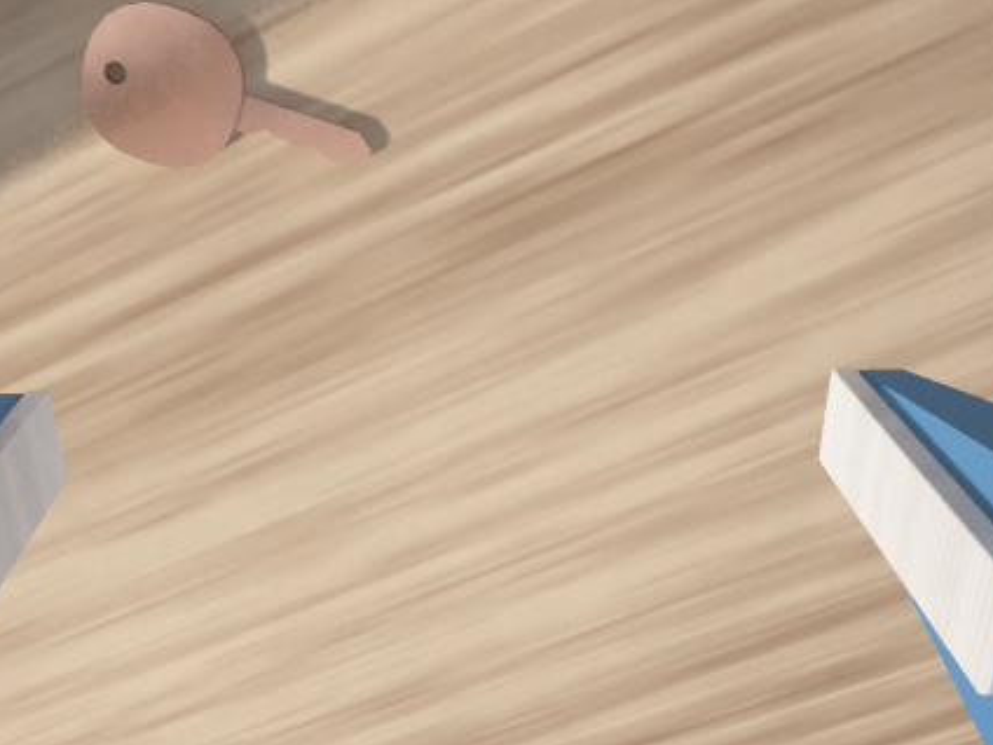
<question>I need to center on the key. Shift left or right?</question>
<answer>Left</answer>
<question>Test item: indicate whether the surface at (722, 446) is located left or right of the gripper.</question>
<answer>Right</answer>
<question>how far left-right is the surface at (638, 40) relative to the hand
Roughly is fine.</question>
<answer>35 mm to the right</answer>
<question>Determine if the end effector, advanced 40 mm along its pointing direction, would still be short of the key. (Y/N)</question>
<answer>Y</answer>
